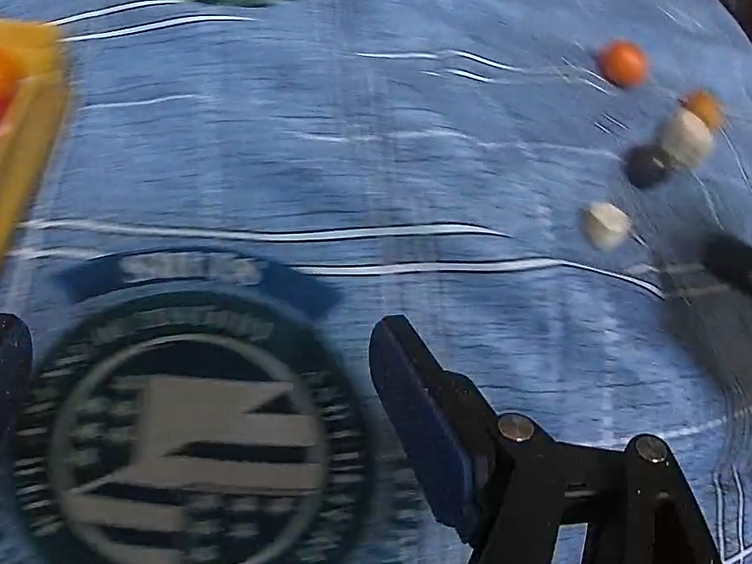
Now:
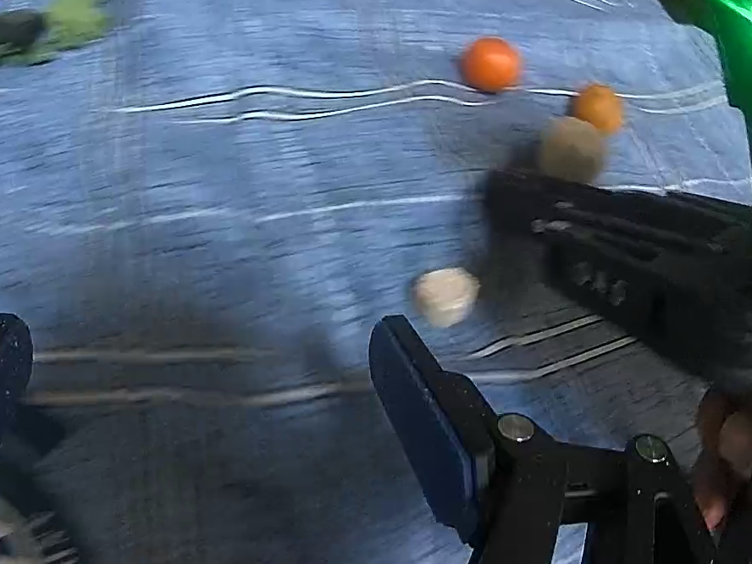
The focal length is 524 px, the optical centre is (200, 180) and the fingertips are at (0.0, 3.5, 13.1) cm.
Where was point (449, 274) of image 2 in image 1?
[614, 205]
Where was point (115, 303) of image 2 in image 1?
[374, 197]
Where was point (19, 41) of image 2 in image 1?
out of view
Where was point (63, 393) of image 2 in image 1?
[334, 266]
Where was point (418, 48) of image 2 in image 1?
[567, 42]
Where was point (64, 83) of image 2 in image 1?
[290, 24]
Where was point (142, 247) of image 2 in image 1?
[395, 155]
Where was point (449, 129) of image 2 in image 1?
[597, 106]
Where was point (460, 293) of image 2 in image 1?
[622, 219]
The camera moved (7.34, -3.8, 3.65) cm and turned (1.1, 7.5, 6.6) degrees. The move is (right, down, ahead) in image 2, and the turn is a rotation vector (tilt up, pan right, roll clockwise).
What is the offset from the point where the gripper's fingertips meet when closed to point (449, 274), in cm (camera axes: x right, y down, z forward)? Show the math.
Same point in image 1: (614, 205)
Lens distortion: too large to triangulate
Depth by eye ≈ 17.1 cm
Right of the camera ≈ 8.9 cm
Down from the camera ≈ 3.4 cm
From the fingertips = (right, down, depth) − fingertips = (8.9, 3.4, 17.1) − (0.0, 3.5, 13.1) = (8.9, -0.1, 4.0) cm
If I closed now, would that point be between the fingertips? no
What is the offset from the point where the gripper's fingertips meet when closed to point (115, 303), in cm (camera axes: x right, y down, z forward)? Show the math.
Same point in image 1: (374, 197)
Lens distortion: small
Corrected for the turn = (374, 197) rotated by (-1.1, -7.5, -6.6) degrees = (302, 191)
Disparity in x = 302 − 115 = 187 px
Pixels from centre = 302 − 200 = 102 px
Depth = (focal length × move right − pixels from centre × move ahead) ÷ disparity = (524 × 7.34 − 102 × 3.65) ÷ 187 = (3846.16 − 372.3) ÷ 187 = 3473.86 ÷ 187 = 18.6 cm
Right of the camera ≈ -3.1 cm
Down from the camera ≈ 4.5 cm
From the fingertips = (right, down, depth) − fingertips = (-3.1, 4.5, 18.6) − (0.0, 3.5, 13.1) = (-3.1, 1.0, 5.5) cm
If I closed now, would that point be between the fingertips? no
